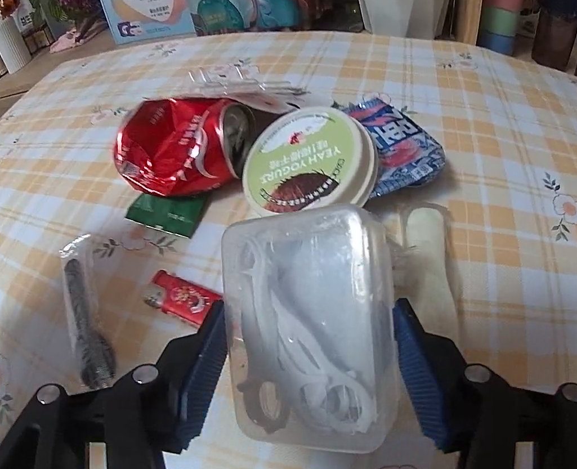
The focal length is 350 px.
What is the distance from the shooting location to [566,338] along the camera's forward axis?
0.147m

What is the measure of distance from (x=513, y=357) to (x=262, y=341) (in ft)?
0.445

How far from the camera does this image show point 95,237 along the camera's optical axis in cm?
23.7

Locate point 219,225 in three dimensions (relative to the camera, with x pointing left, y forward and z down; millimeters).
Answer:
(46, 228, -6)

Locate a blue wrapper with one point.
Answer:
(401, 148)

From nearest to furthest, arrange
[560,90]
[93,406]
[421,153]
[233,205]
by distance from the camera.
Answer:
[93,406], [421,153], [233,205], [560,90]

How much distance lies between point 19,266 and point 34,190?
101 mm

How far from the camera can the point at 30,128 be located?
39.0cm

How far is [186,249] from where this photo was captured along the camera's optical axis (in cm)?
22.0

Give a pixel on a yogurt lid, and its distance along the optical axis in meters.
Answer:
(311, 165), 0.199 meters

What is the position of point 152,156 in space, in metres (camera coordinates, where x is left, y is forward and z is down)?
(0.100, 0.237, -0.056)

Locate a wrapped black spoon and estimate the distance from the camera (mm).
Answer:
(86,312), 196 mm

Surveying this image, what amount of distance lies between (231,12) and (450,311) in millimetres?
511

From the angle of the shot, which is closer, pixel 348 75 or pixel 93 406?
pixel 93 406

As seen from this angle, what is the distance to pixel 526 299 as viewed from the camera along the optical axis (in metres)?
0.166

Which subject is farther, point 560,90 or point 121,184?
point 560,90

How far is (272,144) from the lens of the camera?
0.220m

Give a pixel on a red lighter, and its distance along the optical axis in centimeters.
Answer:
(184, 298), 18.7 centimeters

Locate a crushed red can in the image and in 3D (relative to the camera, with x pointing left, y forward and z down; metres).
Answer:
[182, 148], at (0.074, 0.228, -0.059)

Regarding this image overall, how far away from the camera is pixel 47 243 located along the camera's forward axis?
0.241m

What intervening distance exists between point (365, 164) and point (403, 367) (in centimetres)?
12.2

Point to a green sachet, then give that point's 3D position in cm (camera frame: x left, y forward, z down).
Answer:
[168,216], at (8.3, 23.0, -1.2)

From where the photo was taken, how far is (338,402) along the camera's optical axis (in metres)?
0.105
